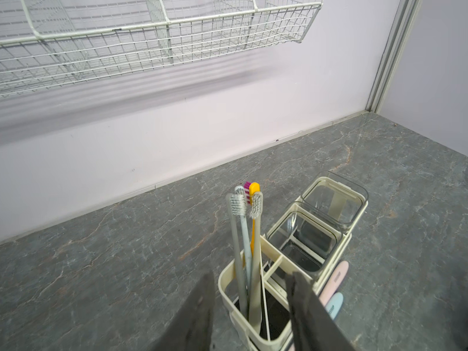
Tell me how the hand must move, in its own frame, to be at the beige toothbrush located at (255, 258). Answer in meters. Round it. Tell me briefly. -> Go 0.01 m right, 0.09 m down and 0.09 m forward.
